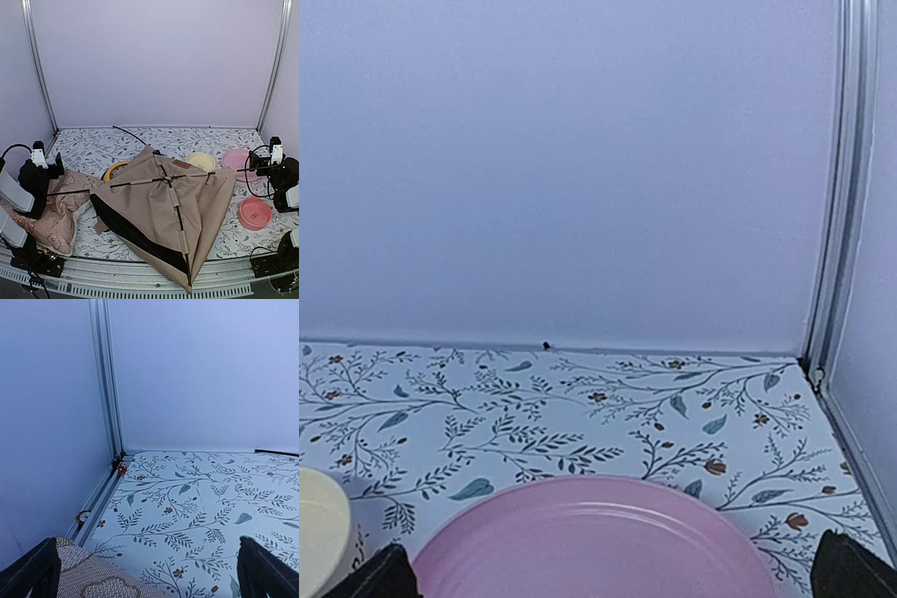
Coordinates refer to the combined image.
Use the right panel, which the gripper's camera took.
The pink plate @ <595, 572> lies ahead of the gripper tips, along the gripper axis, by 4.0 inches.
